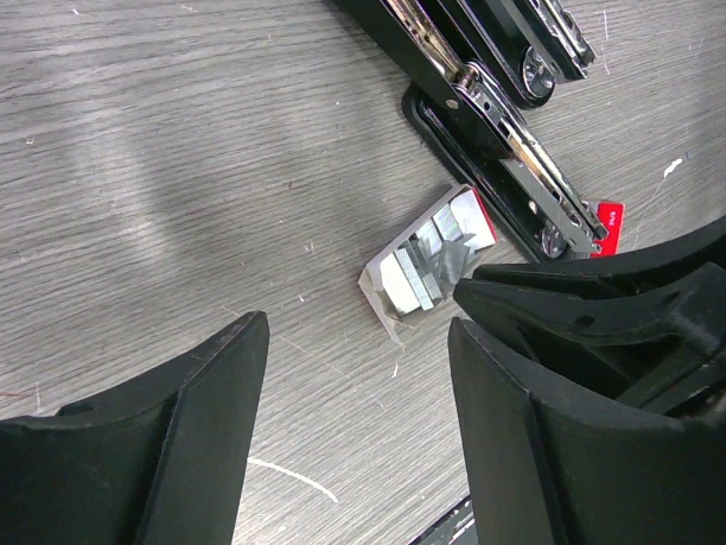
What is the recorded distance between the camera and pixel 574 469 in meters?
0.06

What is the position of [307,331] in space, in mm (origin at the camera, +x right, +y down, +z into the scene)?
(-25, 27, 210)

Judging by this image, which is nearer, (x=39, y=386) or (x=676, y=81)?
(x=39, y=386)

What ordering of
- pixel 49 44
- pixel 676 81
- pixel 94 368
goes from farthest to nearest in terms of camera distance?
1. pixel 676 81
2. pixel 94 368
3. pixel 49 44

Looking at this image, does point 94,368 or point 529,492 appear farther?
point 94,368

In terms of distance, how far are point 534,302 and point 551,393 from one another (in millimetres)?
93

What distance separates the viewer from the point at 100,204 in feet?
0.51

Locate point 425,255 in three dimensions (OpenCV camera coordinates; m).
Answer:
(0.031, -0.008, 0.230)

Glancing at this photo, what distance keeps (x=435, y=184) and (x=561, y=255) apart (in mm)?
112

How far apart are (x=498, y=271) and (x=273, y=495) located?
14.6 cm

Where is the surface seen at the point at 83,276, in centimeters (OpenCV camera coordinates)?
(-9.4, 0.1, 15.6)

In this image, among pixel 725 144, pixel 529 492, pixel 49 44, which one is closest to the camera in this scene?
pixel 529 492

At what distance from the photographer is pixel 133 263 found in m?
0.16

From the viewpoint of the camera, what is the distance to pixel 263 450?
0.684 ft

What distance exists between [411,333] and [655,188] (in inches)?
10.37

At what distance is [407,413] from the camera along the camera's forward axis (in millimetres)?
256

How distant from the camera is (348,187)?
20.9 cm

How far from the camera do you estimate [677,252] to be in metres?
0.14

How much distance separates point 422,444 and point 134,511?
22.2 cm

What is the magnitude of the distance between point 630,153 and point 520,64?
0.15 metres

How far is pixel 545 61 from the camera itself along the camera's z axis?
0.773 feet

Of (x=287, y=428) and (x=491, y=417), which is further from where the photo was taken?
(x=287, y=428)

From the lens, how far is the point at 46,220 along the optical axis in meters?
0.15
